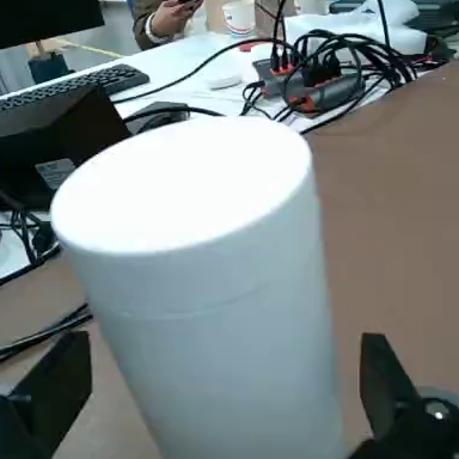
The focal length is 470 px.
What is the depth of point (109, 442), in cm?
24.5
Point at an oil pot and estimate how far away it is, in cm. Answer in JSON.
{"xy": [196, 291], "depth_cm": 8.6}
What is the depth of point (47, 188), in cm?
45.4
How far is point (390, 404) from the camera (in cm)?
10.7
